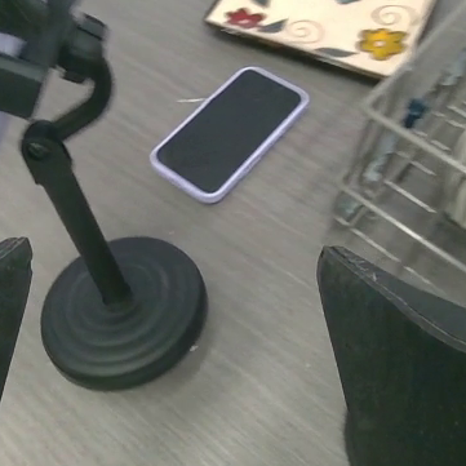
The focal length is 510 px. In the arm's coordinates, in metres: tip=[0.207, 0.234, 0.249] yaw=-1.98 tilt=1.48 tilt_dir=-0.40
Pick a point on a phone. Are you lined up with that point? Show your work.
Phone: at (238, 124)
Spot straight below the gripper: (200, 418)
Gap right in the image ~ 0.038 m
Gap up in the image ~ 0.245 m
Image right, in the arm's axes = (cos(yaw), sin(yaw)) = (cos(-1.98), sin(-1.98)) = (-0.398, -0.917)
Image up, in the arm's axes = (-sin(yaw), cos(yaw)) = (0.917, -0.398)
Move = gap right * image right + gap up * image up = 0.038 * (-0.398, -0.917) + 0.245 * (0.917, -0.398) = (0.210, -0.132) m
Goal = tip + move = (0.207, 0.234) + (0.210, -0.132) = (0.417, 0.102) m
Length of the move = sqrt(0.210**2 + (-0.132)**2) = 0.248 m
Lined up (within 0.02 m)? 0.248 >= 0.02, so no
